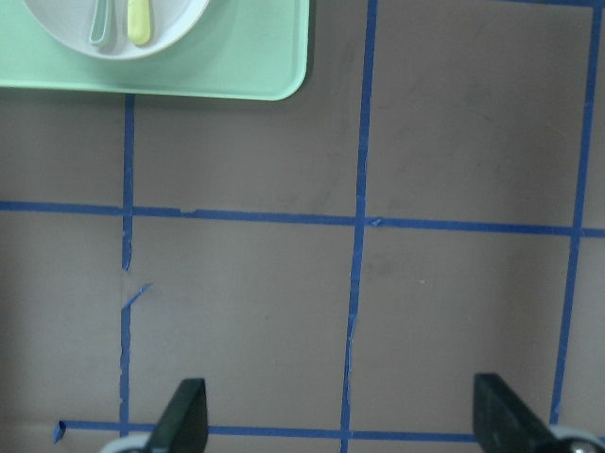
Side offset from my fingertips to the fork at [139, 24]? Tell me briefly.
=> Approximately 17.6 cm to the left.
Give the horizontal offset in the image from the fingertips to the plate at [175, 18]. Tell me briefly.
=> 14.3 cm to the left, roughly.
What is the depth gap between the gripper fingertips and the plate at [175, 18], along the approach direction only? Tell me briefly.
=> It's 29.9 cm.
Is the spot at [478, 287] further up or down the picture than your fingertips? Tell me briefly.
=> In the picture, the spot at [478, 287] appears further up.
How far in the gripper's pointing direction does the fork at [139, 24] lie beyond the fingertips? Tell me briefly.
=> Around 29.2 cm to go.
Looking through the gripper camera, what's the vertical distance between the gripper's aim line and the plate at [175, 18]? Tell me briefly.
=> Move 23.6 cm up.
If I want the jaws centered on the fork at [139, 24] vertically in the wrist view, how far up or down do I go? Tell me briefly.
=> Looks like 22.9 cm up.
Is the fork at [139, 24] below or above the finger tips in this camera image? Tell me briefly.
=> In the camera image, the fork at [139, 24] is above the finger tips.
